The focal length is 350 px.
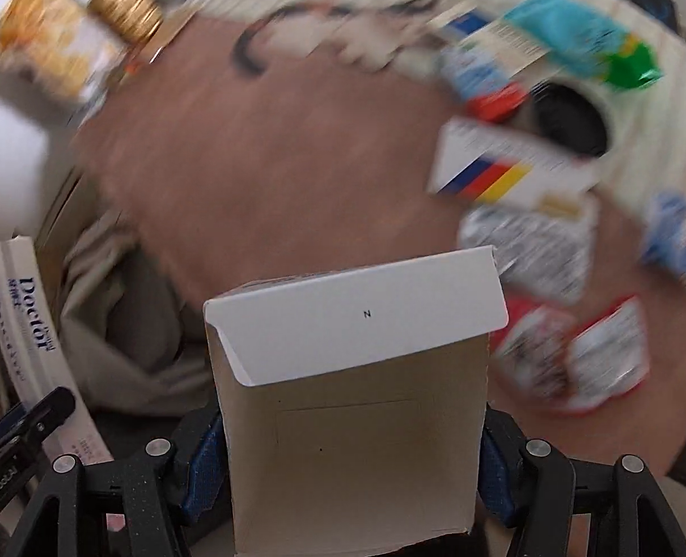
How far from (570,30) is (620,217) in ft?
0.672

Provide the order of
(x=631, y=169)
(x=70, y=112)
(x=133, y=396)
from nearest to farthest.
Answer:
1. (x=631, y=169)
2. (x=70, y=112)
3. (x=133, y=396)

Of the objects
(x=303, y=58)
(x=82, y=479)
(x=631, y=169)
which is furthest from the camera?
(x=303, y=58)

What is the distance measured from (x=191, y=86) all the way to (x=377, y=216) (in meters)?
0.325

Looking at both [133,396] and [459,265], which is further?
[133,396]

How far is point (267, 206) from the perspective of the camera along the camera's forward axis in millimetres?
313

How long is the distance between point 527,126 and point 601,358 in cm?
21.2

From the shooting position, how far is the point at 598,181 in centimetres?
25.1

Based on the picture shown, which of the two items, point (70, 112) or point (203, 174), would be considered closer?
point (203, 174)

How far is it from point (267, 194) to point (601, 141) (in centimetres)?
32.8

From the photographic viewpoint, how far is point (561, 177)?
250 millimetres

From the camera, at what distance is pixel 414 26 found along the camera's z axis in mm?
320

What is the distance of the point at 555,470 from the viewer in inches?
2.36

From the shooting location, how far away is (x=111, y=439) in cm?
62.0

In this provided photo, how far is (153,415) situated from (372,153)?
0.863 metres

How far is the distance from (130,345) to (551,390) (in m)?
0.785

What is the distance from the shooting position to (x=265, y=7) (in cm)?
39.1

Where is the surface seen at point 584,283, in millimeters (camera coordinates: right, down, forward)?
(194, 3, 232)

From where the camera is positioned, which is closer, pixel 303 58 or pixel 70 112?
pixel 303 58

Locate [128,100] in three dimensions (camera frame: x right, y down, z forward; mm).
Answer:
(-339, -284, 425)

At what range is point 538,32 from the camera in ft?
0.837

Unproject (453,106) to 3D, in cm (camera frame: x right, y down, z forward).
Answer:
(10.3, -16.3, 28.9)

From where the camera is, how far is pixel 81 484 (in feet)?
0.179
